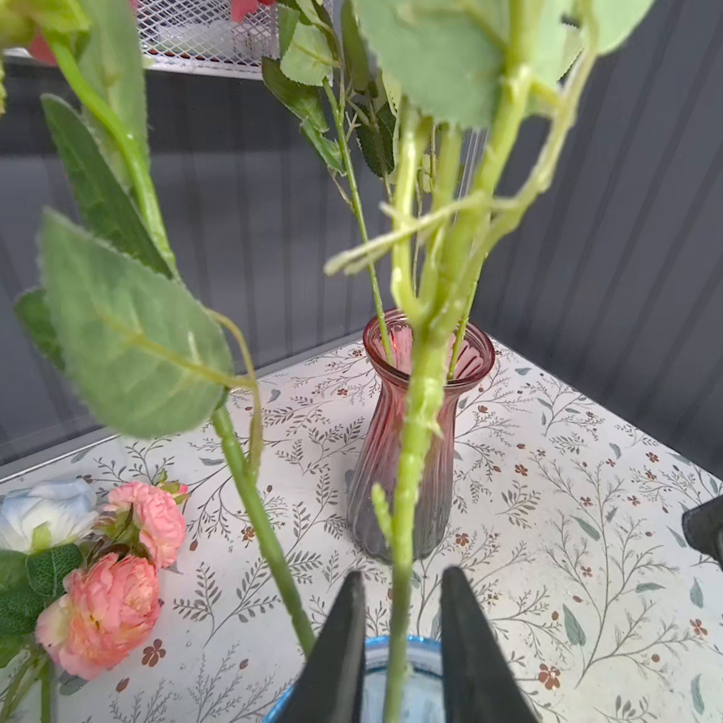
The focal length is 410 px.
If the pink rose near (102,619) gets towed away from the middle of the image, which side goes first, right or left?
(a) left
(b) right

a

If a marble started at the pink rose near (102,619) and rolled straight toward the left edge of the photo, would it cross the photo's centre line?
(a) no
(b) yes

a

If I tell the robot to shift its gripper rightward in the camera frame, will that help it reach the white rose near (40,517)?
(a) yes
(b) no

b

